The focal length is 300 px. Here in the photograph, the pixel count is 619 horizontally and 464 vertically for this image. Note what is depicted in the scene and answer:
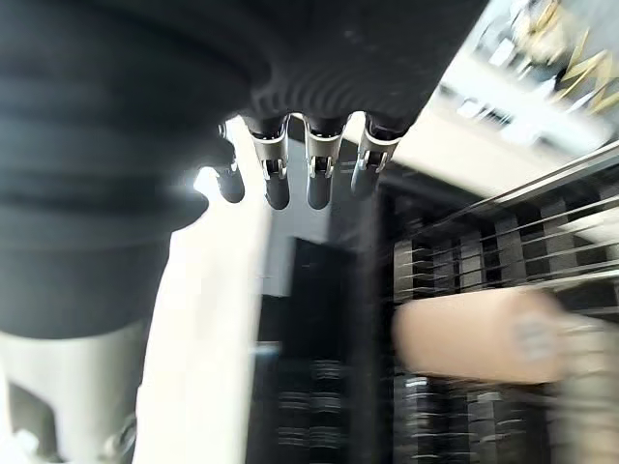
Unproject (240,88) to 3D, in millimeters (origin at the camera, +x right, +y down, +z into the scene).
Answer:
(-11, -32, 60)

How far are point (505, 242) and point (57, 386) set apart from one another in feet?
1.408

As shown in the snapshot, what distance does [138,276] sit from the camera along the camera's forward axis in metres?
0.067

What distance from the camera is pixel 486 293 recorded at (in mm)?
290

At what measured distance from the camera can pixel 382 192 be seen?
34.7 cm

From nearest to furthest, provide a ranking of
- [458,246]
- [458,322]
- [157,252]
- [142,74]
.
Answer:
[142,74], [157,252], [458,322], [458,246]

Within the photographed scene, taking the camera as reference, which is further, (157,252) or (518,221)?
(518,221)

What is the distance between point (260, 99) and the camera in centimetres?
7.1

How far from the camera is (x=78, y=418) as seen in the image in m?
0.072

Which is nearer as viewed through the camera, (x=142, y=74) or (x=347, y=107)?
(x=142, y=74)

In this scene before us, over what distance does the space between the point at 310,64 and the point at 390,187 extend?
31.1cm

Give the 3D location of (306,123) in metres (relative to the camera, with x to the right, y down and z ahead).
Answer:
(0.004, -0.043, 0.104)

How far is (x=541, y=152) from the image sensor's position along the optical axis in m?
0.474

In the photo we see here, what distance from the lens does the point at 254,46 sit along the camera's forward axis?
0.179 feet

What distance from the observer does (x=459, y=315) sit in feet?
0.966

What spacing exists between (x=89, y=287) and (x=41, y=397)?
0.028 metres

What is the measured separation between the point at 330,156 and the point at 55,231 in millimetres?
106
